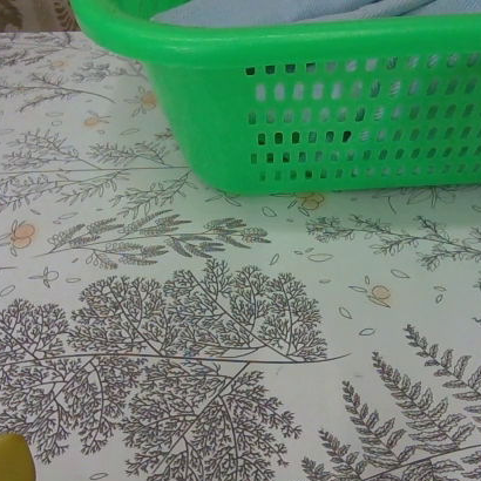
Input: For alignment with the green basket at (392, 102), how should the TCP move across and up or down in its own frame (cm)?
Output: Move the gripper 5.5 cm right and 5.9 cm up.
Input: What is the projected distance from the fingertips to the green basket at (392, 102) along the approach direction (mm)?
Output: 123 mm in the pointing direction.
